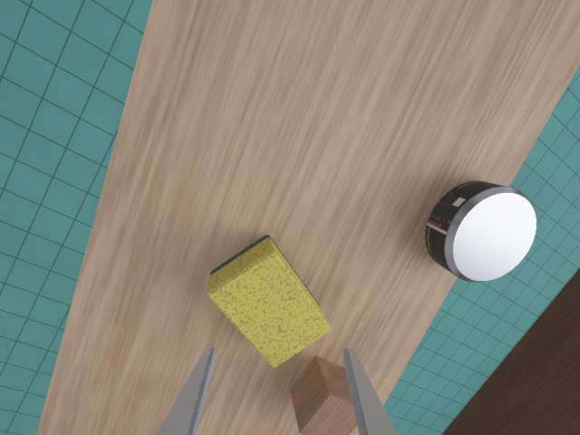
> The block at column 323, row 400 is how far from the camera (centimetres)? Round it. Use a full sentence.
In this image, the depth of the block at column 323, row 400 is roughly 25 centimetres.
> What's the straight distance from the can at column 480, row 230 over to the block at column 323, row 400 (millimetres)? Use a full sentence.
The segment joining the can at column 480, row 230 and the block at column 323, row 400 has a length of 189 millimetres.
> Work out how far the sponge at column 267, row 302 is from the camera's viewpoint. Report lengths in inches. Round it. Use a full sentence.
The estimated depth of the sponge at column 267, row 302 from the camera is 9 inches.
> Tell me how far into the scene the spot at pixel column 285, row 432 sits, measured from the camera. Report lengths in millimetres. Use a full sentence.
From the lens, the spot at pixel column 285, row 432 is about 310 millimetres away.
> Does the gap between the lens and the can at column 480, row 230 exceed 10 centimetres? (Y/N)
Y
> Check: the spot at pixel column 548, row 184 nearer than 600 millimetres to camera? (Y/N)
Y
